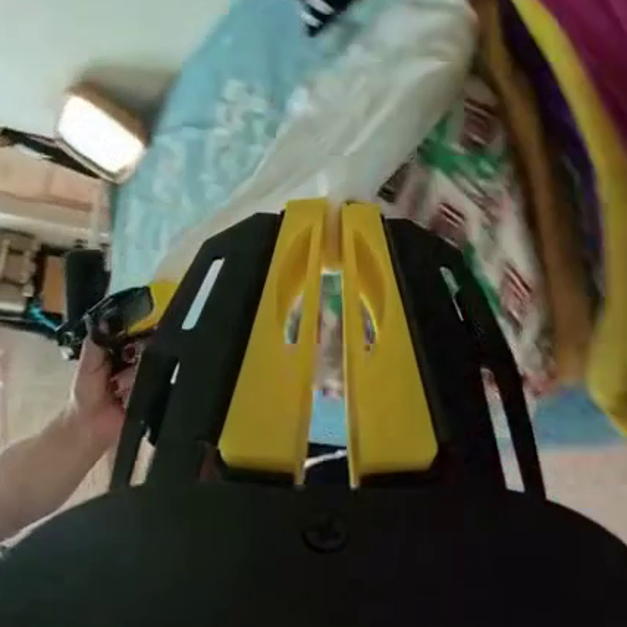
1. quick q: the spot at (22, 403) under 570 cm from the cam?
yes
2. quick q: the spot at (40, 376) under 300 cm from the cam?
no
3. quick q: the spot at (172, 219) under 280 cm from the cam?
yes
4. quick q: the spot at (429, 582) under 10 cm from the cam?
yes
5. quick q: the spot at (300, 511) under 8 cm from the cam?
yes
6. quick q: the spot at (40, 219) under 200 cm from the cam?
no
